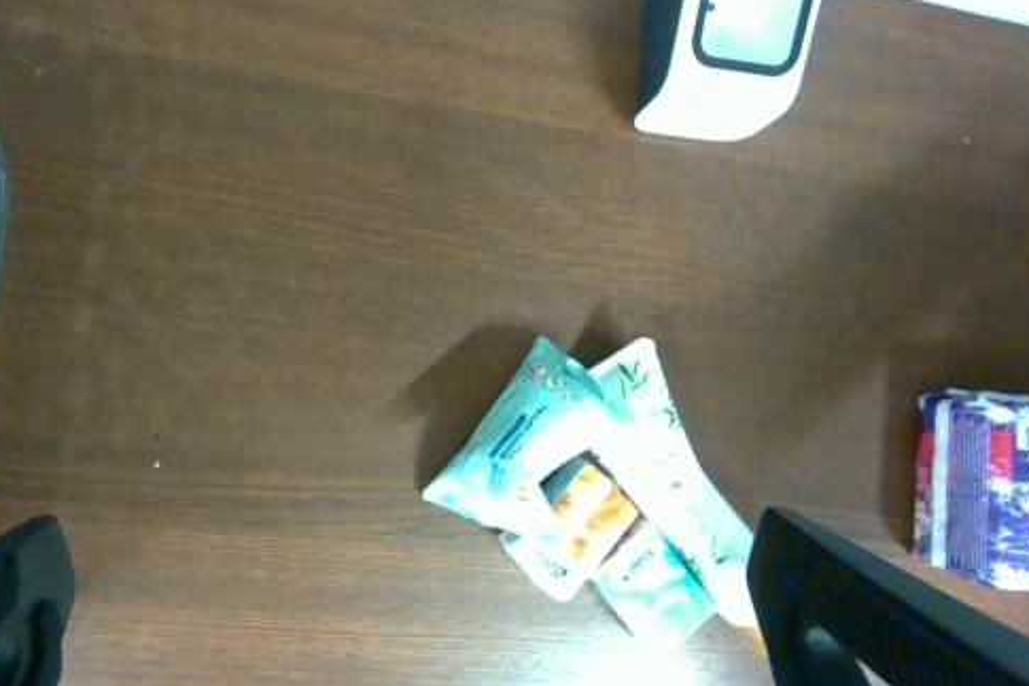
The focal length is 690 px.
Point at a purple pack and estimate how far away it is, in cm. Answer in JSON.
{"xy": [1004, 444], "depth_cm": 44.6}
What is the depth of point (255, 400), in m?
0.42
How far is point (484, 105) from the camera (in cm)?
45.4
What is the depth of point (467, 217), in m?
0.45
